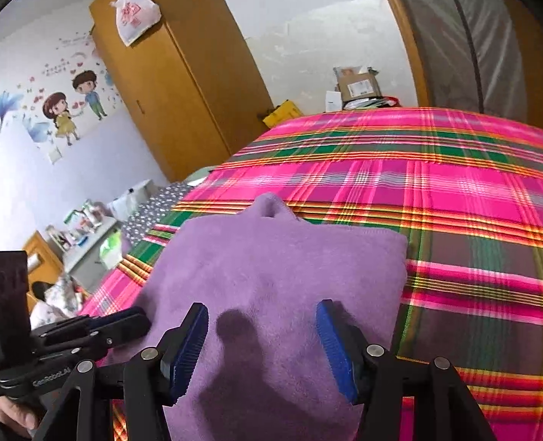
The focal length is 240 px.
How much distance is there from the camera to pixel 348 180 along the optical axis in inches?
10.88

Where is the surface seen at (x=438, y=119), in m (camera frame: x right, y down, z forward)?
(0.335, -0.214, 0.356)

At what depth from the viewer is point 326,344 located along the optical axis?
0.087 meters

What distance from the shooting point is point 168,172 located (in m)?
1.591

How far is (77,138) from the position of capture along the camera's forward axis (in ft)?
3.770

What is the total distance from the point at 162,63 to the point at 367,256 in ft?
4.365

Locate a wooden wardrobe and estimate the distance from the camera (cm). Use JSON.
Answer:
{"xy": [181, 79], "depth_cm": 99.7}

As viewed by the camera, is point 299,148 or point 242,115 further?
point 242,115

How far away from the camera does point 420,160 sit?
258 mm

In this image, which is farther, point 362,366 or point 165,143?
point 165,143

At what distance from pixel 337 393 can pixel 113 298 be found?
309 mm

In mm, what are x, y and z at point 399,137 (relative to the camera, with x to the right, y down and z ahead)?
(212, -143, 333)

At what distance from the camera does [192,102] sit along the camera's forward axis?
1.083 metres

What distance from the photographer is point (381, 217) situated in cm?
20.5

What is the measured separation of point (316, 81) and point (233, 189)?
4.043 feet

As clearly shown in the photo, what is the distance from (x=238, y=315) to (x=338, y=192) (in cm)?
19.0

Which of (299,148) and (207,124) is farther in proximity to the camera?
(207,124)

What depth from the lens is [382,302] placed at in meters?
0.110
